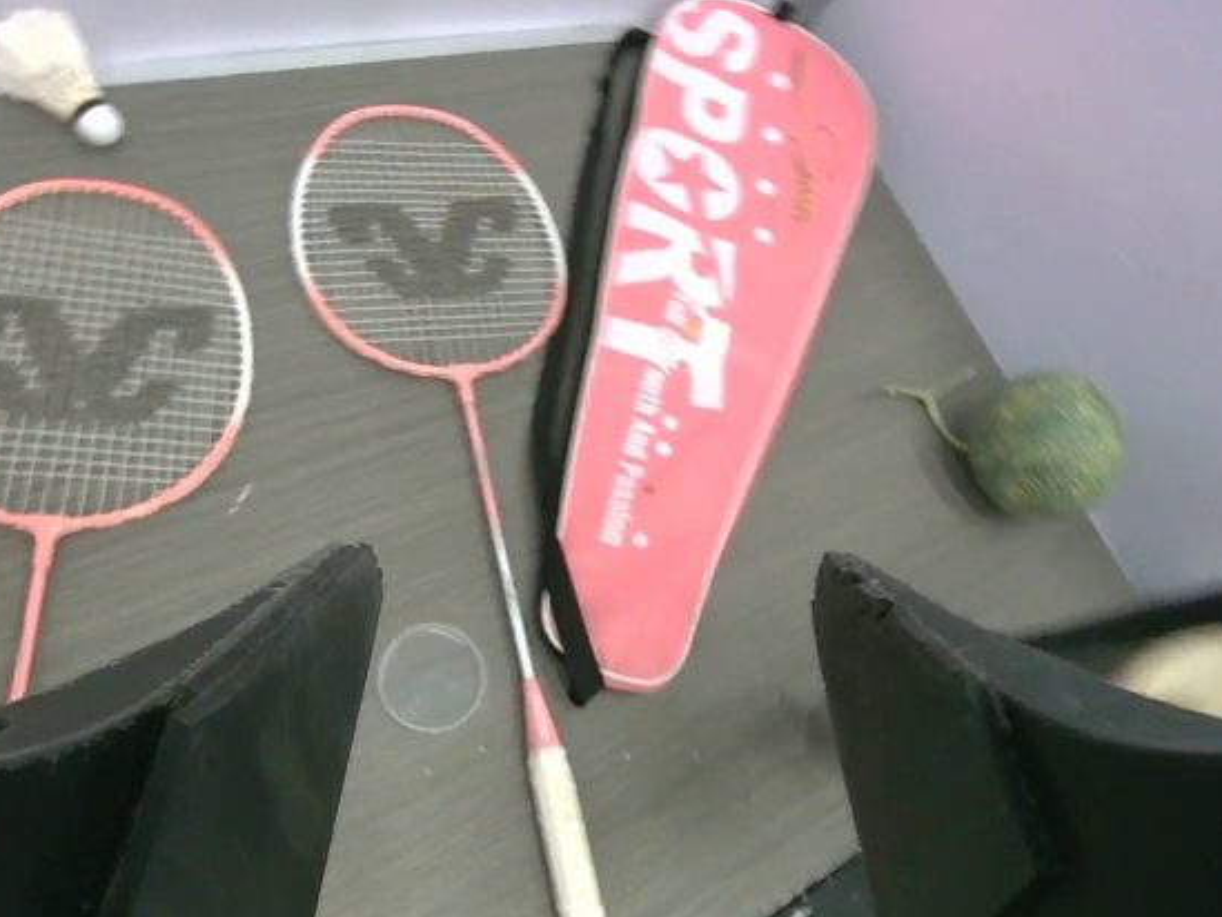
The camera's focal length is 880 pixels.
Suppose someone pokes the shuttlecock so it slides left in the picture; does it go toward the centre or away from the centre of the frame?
away from the centre
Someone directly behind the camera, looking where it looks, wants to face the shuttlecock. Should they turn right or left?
left
